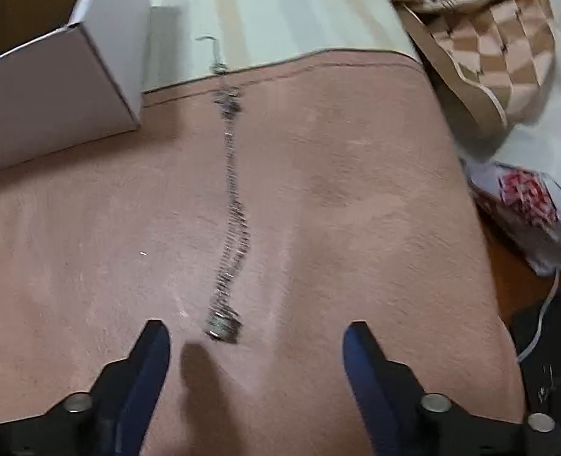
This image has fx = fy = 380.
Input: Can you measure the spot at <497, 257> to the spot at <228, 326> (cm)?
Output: 60.1 centimetres
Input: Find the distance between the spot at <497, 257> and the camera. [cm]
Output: 58.3 centimetres
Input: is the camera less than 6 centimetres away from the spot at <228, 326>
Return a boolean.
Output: False
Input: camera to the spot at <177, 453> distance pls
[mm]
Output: 118 millimetres
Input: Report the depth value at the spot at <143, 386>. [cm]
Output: 8.5 centimetres
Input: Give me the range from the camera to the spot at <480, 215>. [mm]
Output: 616 millimetres
